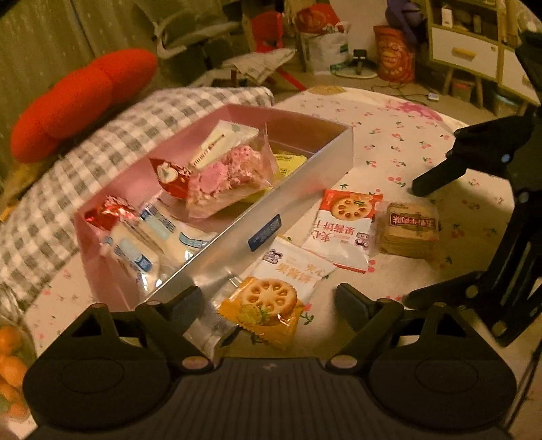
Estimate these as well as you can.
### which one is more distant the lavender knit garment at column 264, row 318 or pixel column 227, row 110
I can't tell, because I don't see any lavender knit garment.

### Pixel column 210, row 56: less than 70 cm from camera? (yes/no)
No

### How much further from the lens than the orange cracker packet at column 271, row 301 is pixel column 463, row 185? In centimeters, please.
4.5 cm

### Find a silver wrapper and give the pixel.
column 210, row 333

